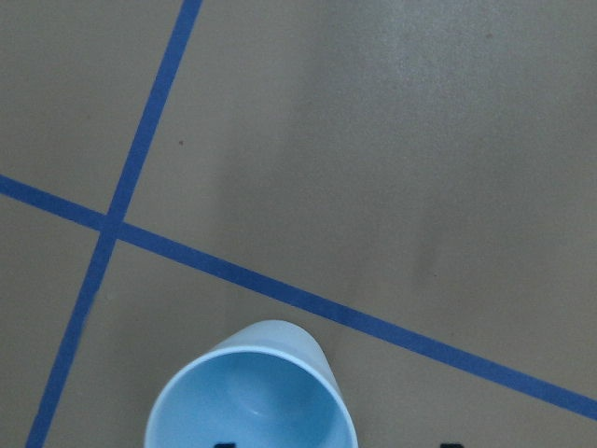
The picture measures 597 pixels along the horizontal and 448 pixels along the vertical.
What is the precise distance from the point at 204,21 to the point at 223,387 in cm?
19.6

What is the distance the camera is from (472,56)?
22.4cm

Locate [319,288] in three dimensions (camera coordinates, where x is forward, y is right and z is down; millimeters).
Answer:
(232, 11, 36)

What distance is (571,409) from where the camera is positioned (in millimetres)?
226

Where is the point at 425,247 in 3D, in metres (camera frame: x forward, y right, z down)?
(0.228, 0.067, 0.013)

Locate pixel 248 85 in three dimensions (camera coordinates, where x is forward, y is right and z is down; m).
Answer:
(0.230, -0.027, -0.073)

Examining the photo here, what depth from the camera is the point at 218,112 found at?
232 mm

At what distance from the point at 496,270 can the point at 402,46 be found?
0.419 ft

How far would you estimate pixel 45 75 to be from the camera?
236 mm

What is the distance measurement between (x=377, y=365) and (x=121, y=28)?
0.750 ft

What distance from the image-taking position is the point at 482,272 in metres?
0.227

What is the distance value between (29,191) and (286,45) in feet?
0.535

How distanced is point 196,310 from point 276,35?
0.154 metres

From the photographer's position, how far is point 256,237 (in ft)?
0.763

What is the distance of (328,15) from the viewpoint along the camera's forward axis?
0.227m

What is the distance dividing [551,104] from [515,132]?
0.023 m

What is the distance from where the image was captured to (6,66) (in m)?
0.237

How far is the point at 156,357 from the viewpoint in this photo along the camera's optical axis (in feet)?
0.777
